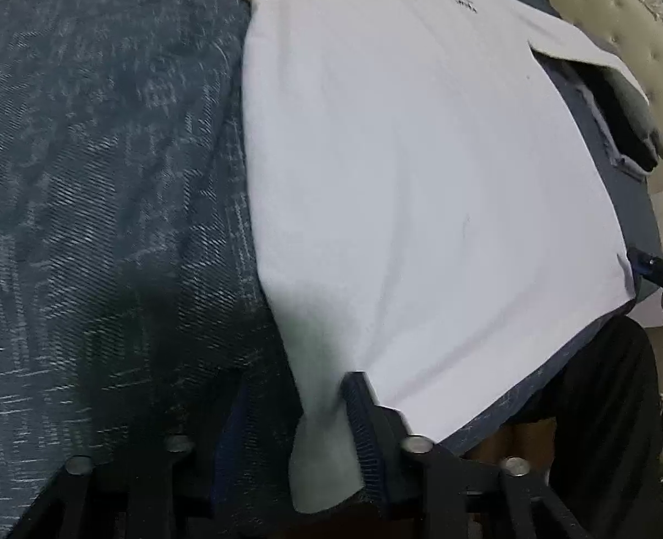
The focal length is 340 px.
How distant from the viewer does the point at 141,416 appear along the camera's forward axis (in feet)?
0.330

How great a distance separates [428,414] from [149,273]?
14.6cm

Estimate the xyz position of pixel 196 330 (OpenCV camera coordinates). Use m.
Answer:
(-0.050, 0.022, 0.118)

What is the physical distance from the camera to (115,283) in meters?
0.106

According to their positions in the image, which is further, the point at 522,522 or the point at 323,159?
the point at 323,159

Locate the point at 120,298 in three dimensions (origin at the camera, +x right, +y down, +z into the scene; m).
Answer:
(-0.076, 0.010, 0.106)

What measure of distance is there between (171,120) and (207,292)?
0.080 metres

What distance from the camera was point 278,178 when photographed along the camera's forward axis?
0.476ft

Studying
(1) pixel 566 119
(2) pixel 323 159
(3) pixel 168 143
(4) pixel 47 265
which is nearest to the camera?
(4) pixel 47 265

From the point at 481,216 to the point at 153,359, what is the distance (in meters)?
0.205

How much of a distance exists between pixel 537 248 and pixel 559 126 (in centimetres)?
26.6

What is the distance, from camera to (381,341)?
15.2cm

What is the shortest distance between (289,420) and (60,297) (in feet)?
0.334

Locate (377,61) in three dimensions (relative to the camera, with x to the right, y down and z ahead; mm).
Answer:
(35, -143, 203)

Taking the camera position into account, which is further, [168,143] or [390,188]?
[390,188]

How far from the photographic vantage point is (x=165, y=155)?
0.411 feet

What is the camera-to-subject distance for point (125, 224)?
11.2 centimetres

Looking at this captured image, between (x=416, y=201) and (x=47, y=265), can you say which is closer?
(x=47, y=265)

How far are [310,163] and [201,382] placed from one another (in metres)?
0.107

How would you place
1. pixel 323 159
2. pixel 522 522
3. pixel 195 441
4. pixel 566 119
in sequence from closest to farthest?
1. pixel 522 522
2. pixel 195 441
3. pixel 323 159
4. pixel 566 119

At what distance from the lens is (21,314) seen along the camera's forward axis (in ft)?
0.280

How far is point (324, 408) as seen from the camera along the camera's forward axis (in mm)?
130

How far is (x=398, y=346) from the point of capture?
157mm
